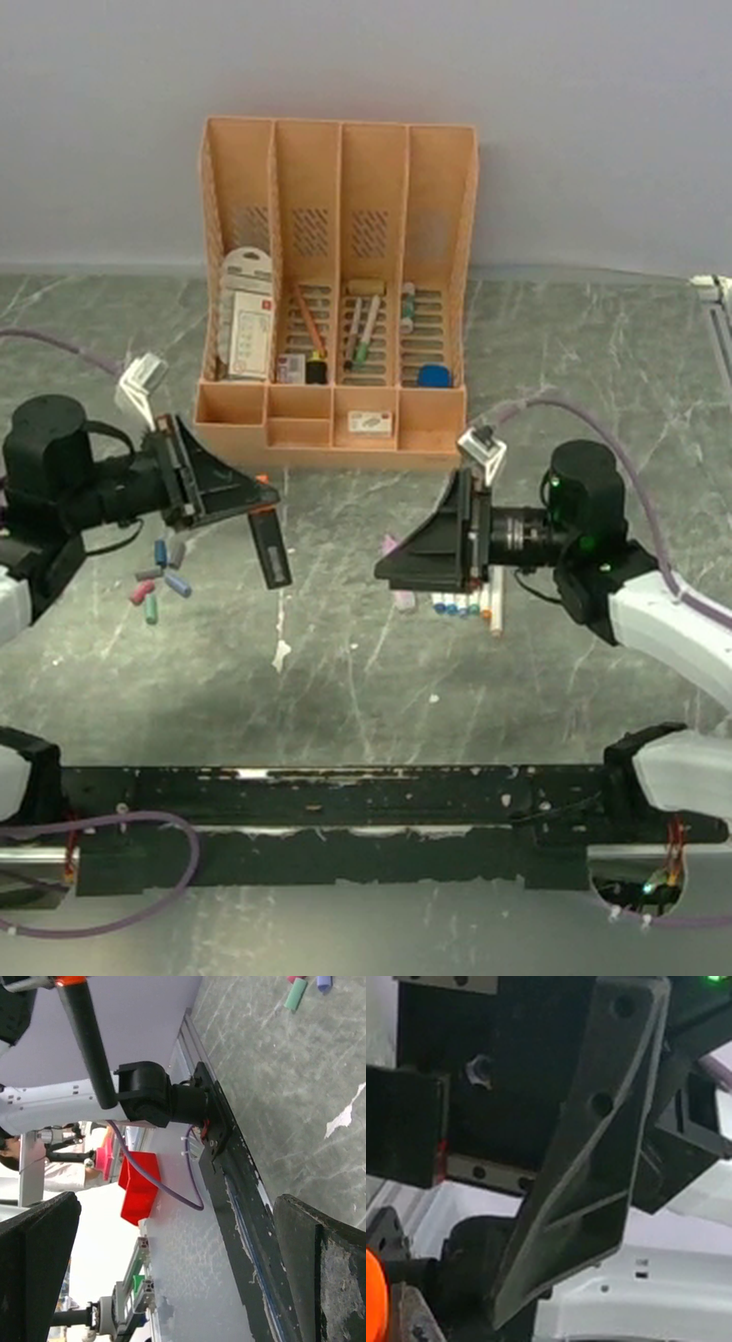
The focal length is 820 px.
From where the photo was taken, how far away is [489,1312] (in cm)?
26.2

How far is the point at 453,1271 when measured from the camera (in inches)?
21.51

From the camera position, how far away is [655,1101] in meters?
0.41

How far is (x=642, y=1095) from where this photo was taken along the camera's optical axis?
0.972 ft

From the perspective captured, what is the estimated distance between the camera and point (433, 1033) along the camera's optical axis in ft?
1.09

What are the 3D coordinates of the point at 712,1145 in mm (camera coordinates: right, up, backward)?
(79, 6, -434)

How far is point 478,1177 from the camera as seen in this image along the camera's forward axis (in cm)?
34.2

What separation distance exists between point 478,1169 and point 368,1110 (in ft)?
0.17

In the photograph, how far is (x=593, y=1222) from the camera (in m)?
0.31

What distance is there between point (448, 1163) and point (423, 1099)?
0.03 metres

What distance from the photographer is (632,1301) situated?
0.55m

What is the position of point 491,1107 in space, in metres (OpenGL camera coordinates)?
(-0.025, 0.021, -0.336)

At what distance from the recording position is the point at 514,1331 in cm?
56.1

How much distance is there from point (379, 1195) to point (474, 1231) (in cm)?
15.2

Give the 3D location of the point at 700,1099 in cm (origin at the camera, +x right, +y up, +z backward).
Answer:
(7.6, 3.0, -45.3)
